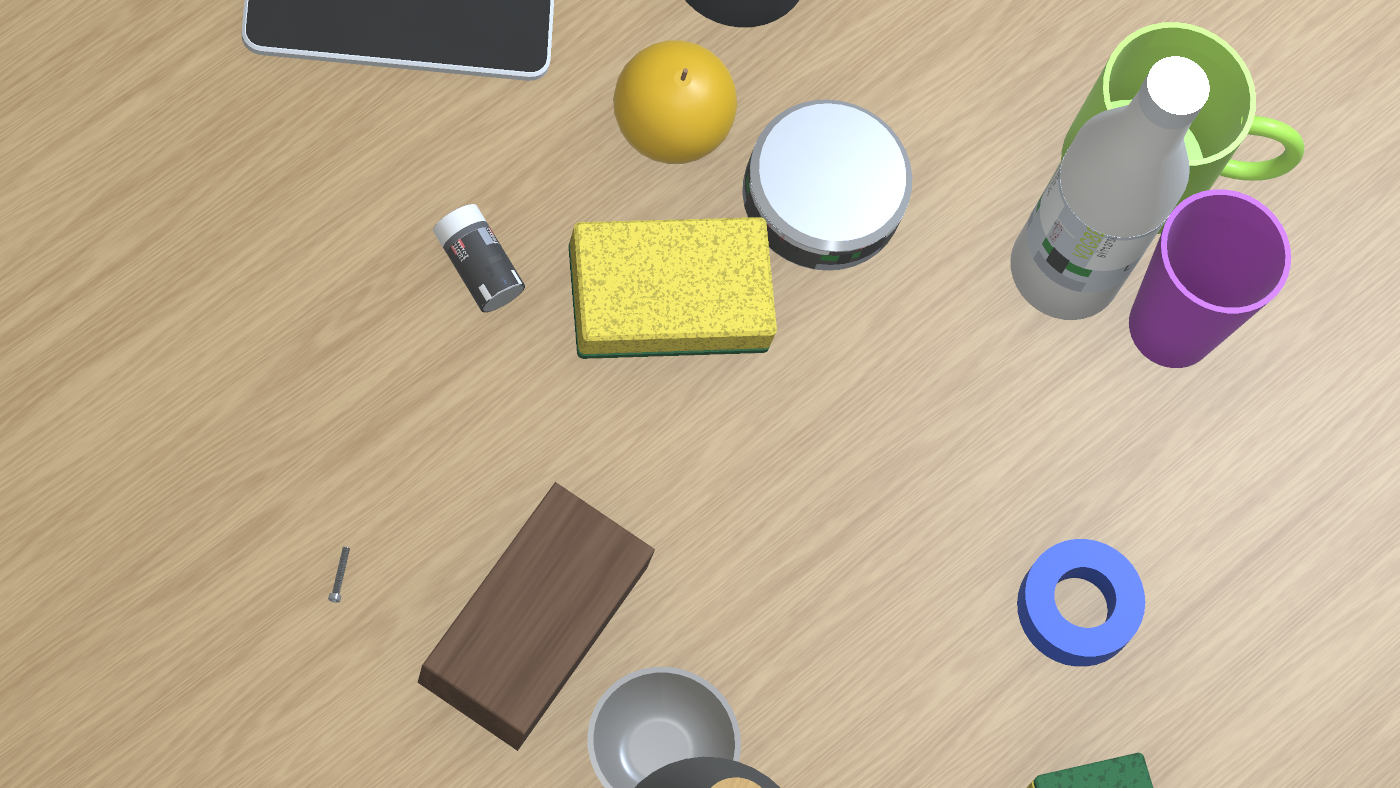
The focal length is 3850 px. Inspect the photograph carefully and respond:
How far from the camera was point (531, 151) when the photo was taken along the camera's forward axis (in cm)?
200.4

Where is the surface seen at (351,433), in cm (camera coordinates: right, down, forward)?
(-17.5, 2.0, 193.8)

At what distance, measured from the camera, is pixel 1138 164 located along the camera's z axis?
6.090ft

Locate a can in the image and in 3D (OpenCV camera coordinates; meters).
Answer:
[828,184], at (0.066, -0.108, 1.983)

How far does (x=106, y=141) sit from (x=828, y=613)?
441 mm

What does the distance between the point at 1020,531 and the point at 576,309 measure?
0.25 m

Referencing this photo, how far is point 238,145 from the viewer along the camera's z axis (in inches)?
78.04

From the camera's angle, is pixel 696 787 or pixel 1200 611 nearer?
pixel 696 787

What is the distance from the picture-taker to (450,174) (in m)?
1.99

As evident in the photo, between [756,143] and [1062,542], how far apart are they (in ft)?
0.85

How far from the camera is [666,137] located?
6.457ft

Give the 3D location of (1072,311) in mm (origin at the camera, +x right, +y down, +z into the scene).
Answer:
(194, -43, 2003)

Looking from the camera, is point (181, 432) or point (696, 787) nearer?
point (696, 787)

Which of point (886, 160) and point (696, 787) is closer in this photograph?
point (696, 787)

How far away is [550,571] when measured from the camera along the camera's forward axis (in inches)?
74.53

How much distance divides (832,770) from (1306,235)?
39.8 cm

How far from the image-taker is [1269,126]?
1976 mm

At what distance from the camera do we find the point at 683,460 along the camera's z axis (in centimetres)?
195.8
